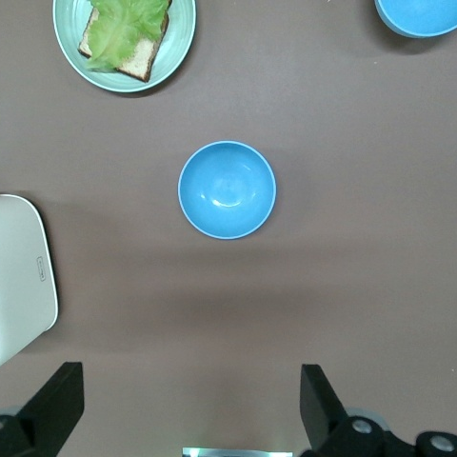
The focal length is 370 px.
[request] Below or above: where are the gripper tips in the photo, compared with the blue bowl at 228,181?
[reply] Below
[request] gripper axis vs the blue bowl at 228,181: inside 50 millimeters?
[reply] Nope
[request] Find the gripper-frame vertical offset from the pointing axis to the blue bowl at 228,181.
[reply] 10.4 centimeters up
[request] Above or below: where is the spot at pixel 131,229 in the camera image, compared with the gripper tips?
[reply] Above
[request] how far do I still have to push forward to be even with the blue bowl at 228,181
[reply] Approximately 38.9 centimeters
